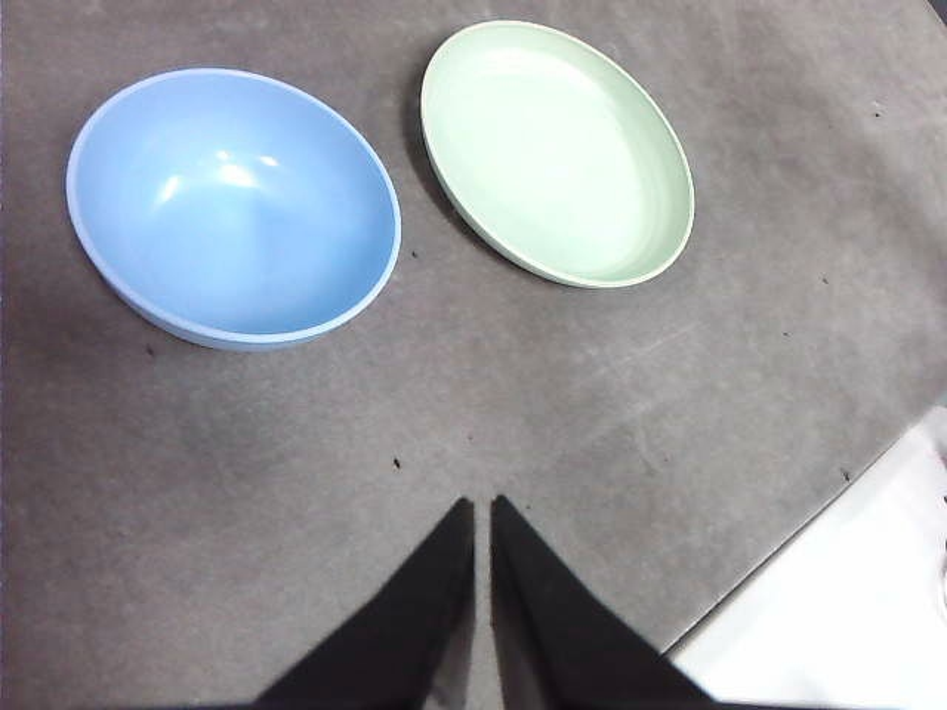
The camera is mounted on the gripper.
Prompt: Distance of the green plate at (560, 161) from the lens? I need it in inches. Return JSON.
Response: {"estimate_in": 17.9}

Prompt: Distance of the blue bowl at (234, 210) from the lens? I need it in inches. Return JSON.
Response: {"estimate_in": 13.1}

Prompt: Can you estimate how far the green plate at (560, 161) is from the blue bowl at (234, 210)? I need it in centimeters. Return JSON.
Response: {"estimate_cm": 22.1}

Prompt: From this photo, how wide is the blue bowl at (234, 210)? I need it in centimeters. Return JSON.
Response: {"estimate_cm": 13.3}

